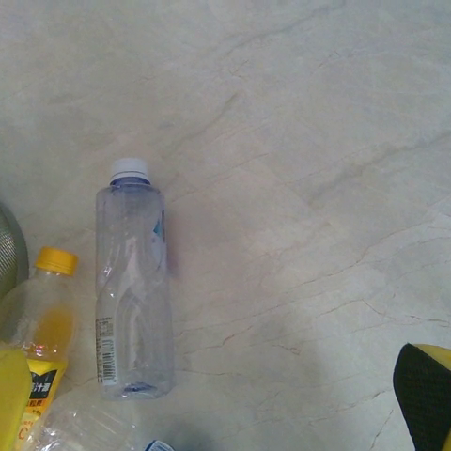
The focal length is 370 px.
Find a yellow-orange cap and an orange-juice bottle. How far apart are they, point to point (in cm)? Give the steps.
Yellow-orange cap: at (56, 260), depth ≈ 28.6 cm
Orange-juice bottle: at (34, 319), depth ≈ 26.9 cm
Offset in the image plane ≈ 4.3 cm
Depth offset = 28.6 − 26.9 = 1.7 cm
Distance = √(offset in the image plane² + depth offset²) = √(4.3² + 1.7²) = 4.6 cm
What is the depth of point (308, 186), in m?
0.315
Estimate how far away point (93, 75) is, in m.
0.385
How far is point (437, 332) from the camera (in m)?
0.269
